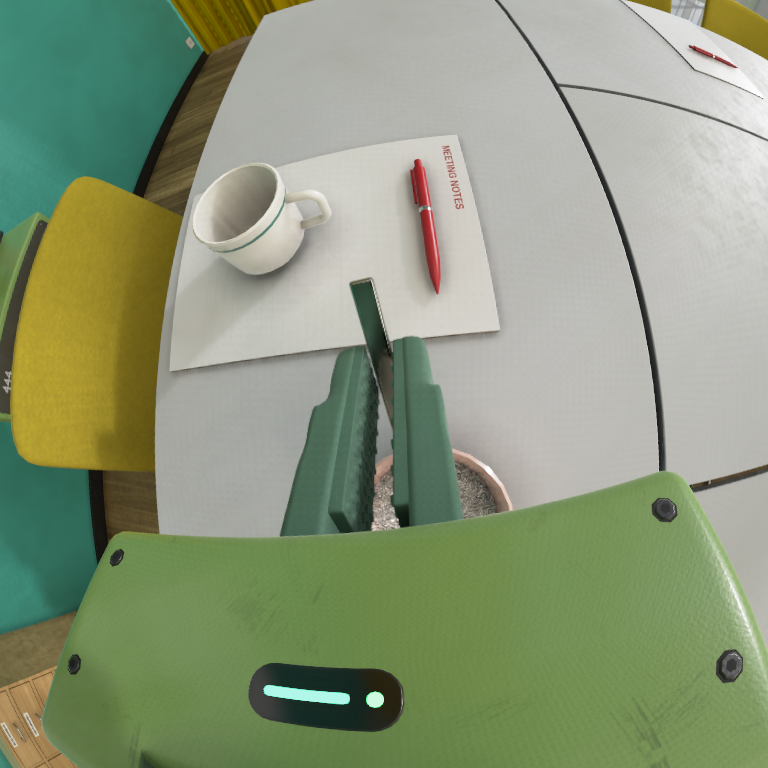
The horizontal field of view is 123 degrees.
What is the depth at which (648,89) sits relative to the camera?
26.7 centimetres

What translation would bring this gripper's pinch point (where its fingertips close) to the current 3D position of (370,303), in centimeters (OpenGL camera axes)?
(-0.5, 1.0, 3.2)

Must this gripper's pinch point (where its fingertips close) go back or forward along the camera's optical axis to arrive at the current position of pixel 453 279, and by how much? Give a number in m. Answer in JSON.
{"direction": "forward", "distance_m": 0.120}

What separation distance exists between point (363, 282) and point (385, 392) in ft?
0.142

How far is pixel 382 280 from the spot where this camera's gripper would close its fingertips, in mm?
146

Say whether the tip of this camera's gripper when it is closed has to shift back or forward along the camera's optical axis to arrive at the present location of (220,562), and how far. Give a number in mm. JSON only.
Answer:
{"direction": "back", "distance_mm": 97}

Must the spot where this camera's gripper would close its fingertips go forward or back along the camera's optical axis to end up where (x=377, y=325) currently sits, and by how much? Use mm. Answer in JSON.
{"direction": "back", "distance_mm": 27}

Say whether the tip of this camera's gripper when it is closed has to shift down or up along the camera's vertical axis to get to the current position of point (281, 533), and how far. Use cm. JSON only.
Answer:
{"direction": "down", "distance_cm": 4.6}

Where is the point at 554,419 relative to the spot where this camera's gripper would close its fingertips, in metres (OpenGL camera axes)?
(0.124, -0.042, -0.095)

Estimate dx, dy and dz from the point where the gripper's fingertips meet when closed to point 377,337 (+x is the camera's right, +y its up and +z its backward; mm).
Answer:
(-3, 0, 25)

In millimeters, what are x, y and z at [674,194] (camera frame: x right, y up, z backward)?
(300, 195, -245)

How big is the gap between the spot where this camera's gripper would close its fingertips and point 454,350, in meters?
0.127

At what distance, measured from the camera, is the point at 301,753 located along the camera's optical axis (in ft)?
0.076

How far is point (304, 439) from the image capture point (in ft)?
0.887

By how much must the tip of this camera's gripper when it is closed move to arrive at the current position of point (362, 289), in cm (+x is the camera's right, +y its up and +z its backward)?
(-0.8, 1.4, 3.5)

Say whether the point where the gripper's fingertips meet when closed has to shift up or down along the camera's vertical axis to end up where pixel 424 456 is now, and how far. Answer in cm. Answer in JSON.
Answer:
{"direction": "down", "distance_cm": 3.1}

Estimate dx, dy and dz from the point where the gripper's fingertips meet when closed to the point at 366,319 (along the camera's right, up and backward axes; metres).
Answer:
(-0.007, 0.006, 0.029)

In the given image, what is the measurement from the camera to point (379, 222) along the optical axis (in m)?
0.285
